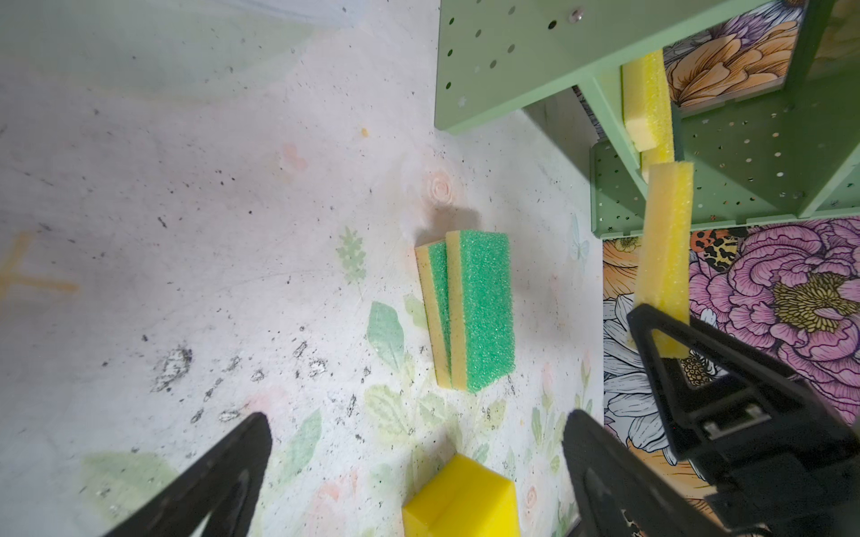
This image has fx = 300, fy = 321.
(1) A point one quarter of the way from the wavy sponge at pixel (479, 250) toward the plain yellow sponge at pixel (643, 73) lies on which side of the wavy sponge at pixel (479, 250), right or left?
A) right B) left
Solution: A)
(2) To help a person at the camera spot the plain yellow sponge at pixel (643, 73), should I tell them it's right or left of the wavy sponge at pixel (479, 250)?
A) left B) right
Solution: B)
